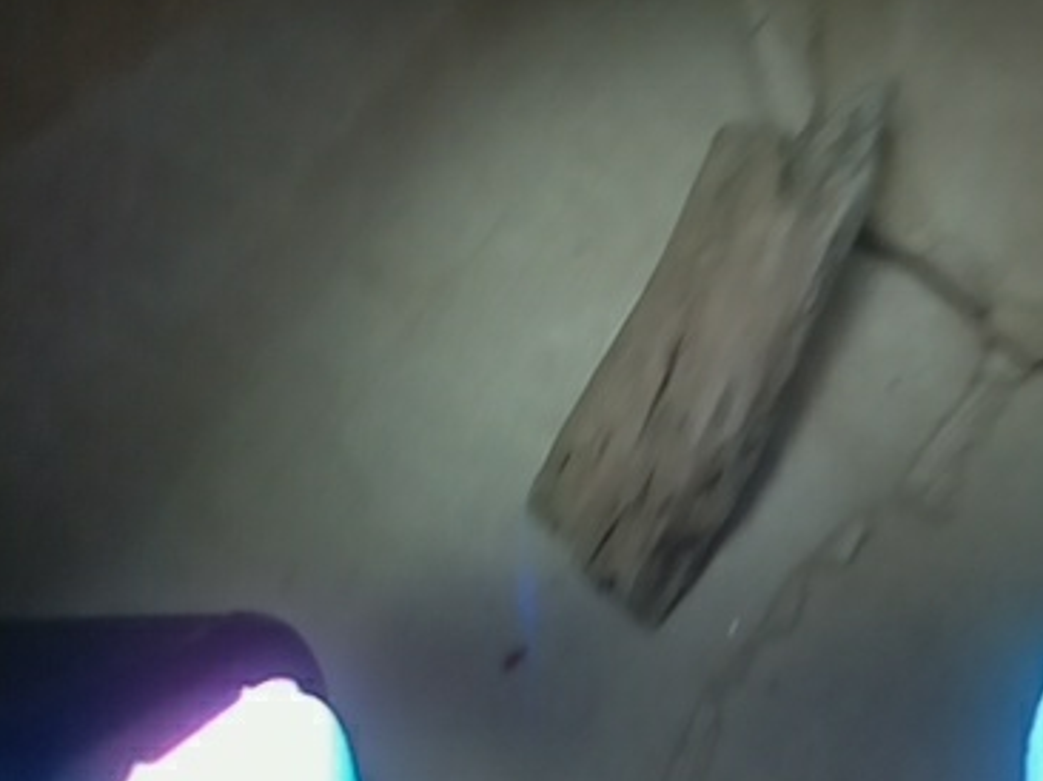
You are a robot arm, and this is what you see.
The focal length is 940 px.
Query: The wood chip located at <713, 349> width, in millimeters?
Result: 20
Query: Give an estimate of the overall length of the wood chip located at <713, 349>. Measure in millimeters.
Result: 62
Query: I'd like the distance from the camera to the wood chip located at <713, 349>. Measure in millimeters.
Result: 105
